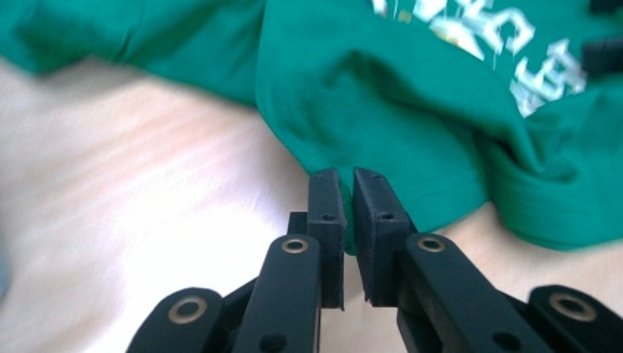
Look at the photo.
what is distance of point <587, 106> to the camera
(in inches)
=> Approx. 6.7 inches.
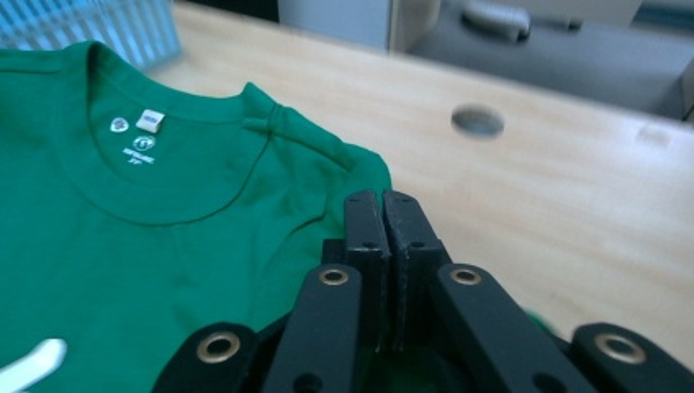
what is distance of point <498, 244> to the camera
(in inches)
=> Approx. 9.5 inches.
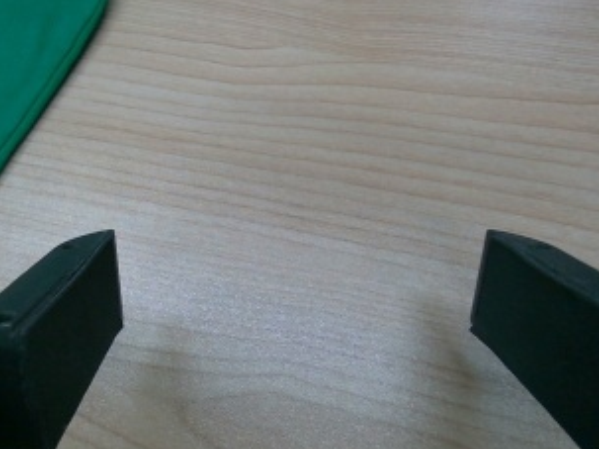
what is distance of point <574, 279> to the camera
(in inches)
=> Approx. 2.9 inches.
